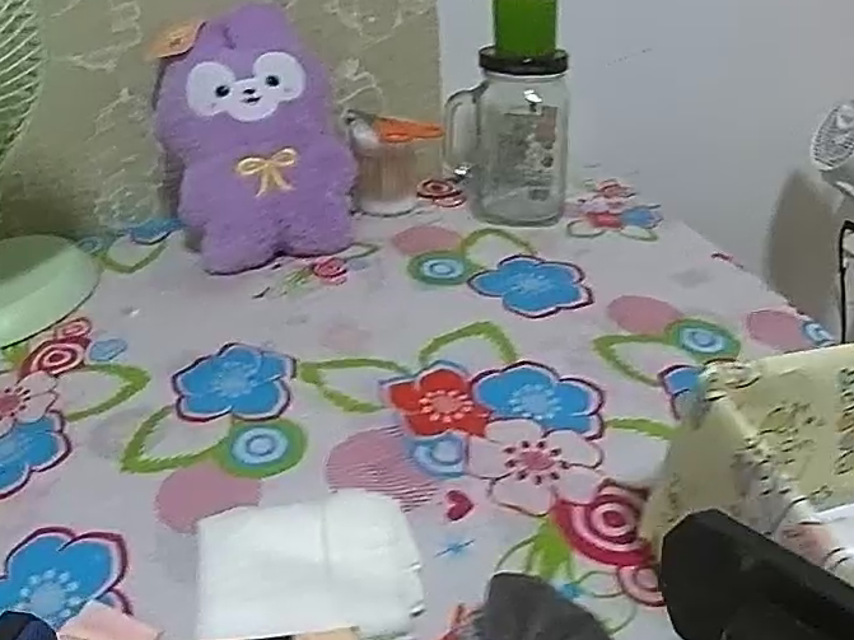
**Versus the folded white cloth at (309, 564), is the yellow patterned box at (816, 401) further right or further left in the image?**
right

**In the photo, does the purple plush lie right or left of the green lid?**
left

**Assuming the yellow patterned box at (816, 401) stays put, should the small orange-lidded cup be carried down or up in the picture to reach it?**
down

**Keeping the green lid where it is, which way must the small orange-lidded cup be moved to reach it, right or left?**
right

